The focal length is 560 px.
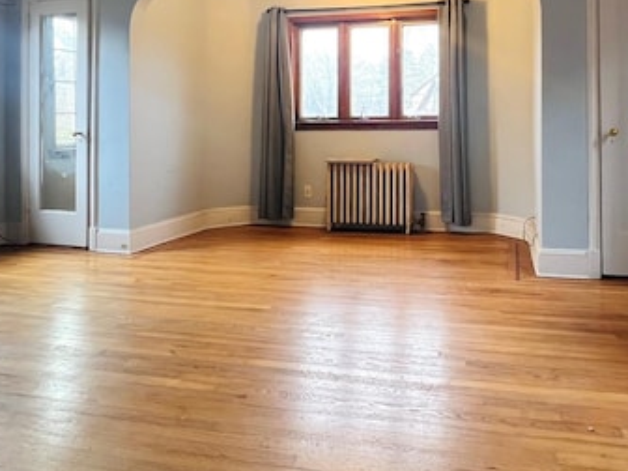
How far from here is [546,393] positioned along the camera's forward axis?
1.92 m

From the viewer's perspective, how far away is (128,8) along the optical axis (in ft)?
14.3

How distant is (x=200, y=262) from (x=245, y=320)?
1.45m

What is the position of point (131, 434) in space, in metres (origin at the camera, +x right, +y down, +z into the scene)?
(-0.53, 0.58, 1.84)

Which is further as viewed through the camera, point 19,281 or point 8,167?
point 8,167

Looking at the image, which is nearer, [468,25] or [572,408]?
[572,408]

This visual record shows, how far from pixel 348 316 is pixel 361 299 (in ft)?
1.00

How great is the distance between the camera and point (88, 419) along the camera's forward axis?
76.9 inches

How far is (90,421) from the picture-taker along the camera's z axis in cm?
194

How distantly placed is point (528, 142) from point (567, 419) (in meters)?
3.41

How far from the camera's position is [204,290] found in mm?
3473

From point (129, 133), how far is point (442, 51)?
279 centimetres

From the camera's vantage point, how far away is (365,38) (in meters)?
5.43

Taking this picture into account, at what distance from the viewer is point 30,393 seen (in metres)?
2.18

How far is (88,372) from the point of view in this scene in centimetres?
233

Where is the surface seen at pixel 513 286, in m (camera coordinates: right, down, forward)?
(1.20, 0.30, 3.28)

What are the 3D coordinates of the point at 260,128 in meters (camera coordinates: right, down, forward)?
(-0.52, -1.12, 5.77)

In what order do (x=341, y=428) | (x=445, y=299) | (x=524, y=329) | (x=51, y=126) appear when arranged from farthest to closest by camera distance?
(x=51, y=126) → (x=445, y=299) → (x=524, y=329) → (x=341, y=428)

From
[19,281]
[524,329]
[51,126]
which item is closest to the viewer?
[524,329]

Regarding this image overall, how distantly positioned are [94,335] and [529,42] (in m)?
3.91

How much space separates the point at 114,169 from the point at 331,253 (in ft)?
5.94

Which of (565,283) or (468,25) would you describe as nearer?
(565,283)

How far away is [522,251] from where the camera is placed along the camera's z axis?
427 cm
